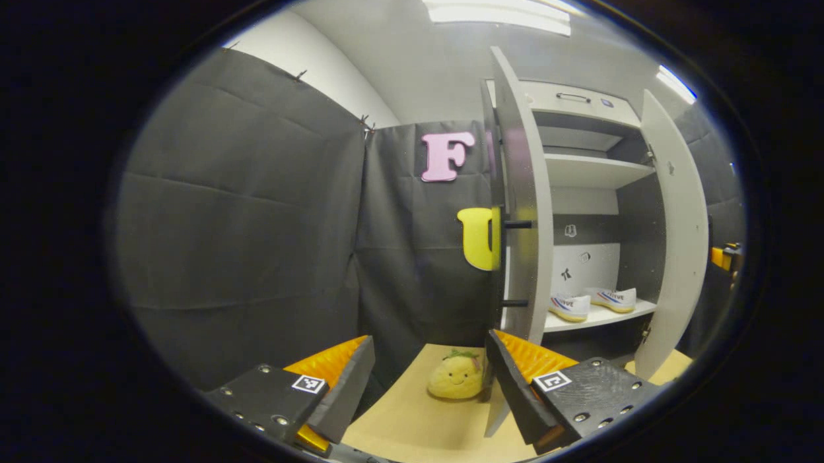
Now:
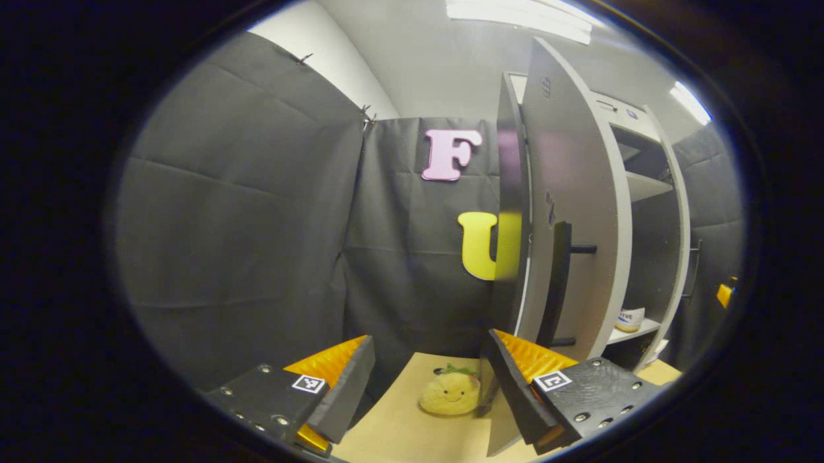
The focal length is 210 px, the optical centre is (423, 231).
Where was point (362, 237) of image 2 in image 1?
[370, 238]
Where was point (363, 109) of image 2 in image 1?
[362, 119]
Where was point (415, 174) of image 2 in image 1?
[415, 177]
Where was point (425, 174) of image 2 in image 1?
[424, 176]
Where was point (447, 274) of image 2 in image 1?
[451, 267]
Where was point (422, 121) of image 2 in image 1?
[418, 127]
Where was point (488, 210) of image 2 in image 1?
[484, 205]
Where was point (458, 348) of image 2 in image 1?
[464, 338]
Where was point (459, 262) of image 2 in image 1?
[461, 255]
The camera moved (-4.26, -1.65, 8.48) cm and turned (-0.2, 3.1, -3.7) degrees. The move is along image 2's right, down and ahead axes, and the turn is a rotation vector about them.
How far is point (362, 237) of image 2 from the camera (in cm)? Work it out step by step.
Match in image 1: (370, 238)
Lens distortion: small
Corrected for the turn = (370, 238) rotated by (0.2, -3.1, 3.7) degrees = (357, 234)
Disparity in x = 357 - 362 = -5 px, too small to triangulate
Depth ≈ 101.4 cm
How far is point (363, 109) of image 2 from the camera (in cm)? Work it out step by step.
Match in image 1: (362, 119)
Lens distortion: too large to triangulate
Depth ≈ 113.8 cm
